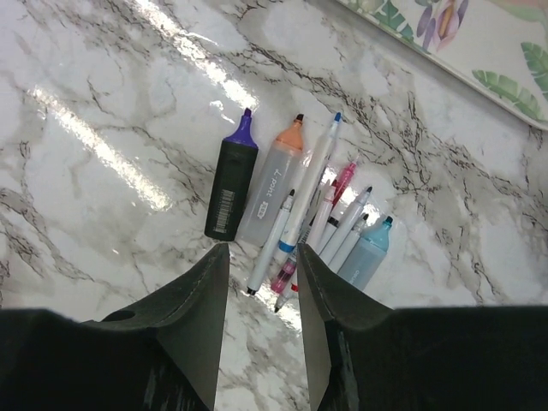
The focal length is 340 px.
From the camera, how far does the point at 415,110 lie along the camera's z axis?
0.26 m

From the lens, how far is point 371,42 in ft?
0.82

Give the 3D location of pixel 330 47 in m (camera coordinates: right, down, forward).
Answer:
(0.041, -0.120, 0.251)

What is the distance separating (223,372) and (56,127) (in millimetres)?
236

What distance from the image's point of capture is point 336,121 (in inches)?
9.82

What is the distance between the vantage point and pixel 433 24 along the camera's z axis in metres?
0.24

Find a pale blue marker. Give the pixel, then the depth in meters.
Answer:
(367, 253), 0.253 meters

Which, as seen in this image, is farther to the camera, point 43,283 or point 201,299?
point 43,283

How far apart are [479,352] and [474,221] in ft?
0.89

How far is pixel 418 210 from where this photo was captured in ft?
0.86

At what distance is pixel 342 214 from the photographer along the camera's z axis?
0.26 metres

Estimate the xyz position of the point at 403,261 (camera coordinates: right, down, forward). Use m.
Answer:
(0.102, 0.043, 0.268)

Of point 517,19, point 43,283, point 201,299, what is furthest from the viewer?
point 43,283

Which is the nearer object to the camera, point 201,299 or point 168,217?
point 201,299

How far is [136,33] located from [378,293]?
27.4 cm

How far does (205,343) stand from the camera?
100 millimetres

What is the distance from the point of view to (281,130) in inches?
10.12

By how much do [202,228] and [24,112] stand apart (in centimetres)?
16.2
